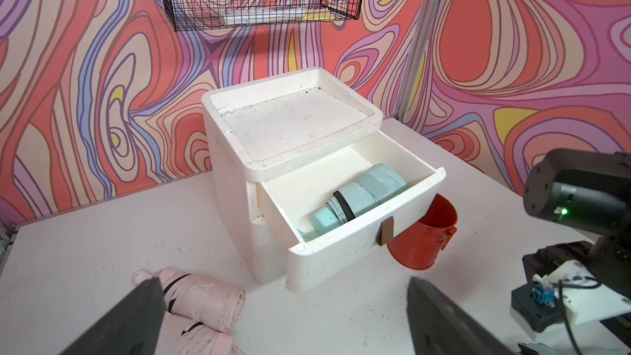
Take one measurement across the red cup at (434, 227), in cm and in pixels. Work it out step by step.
True size ≈ 13.8 cm
Edges: (400, 263), (454, 208)
Apparent size = √((454 − 400)² + (263 − 208)²) = 77 px
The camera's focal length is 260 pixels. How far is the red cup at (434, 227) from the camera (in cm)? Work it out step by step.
Distance = focal length × true size / apparent size = 260 × 13.8 / 77 = 46.6 cm
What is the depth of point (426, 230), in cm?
44.7
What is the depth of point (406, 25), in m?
0.849
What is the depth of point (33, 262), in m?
0.505
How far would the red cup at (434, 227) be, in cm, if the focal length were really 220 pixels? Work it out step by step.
Distance = focal length × true size / apparent size = 220 × 13.8 / 77 = 39.4 cm
